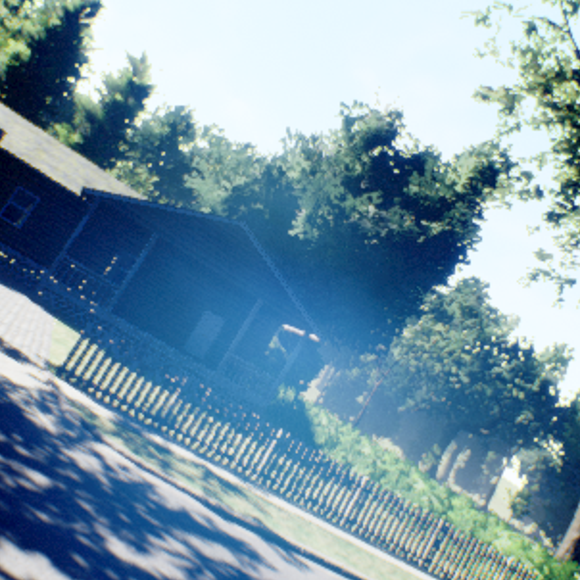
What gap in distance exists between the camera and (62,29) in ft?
183

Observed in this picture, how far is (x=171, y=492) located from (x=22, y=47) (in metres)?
55.1

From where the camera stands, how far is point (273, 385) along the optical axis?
25.9 m

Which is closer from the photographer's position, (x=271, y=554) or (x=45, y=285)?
(x=271, y=554)

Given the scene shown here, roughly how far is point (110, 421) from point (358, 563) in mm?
5192

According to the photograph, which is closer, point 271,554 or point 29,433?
point 29,433

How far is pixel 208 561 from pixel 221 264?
1778 cm

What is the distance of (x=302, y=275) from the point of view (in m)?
43.6

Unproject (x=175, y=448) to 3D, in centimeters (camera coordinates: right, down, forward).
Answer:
(-220, 301, 1195)

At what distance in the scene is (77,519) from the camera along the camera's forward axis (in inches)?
252

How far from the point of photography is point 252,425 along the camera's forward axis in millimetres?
13642

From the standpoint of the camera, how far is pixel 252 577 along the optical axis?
7.86 metres

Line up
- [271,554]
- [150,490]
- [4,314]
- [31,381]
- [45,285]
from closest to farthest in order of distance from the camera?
[150,490]
[271,554]
[31,381]
[4,314]
[45,285]

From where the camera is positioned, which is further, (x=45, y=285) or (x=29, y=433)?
(x=45, y=285)

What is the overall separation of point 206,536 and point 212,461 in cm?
454

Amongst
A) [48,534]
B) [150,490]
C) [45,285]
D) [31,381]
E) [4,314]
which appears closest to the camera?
[48,534]

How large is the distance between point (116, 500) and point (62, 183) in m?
21.0

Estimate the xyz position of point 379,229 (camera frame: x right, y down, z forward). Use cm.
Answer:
(556, -387, 3824)

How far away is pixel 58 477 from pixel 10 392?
2631 mm

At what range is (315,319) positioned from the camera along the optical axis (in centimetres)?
4380

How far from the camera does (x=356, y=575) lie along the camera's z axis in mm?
10695

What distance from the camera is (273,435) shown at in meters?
13.8

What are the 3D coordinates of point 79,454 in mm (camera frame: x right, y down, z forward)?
(-2867, 2213, 8477)
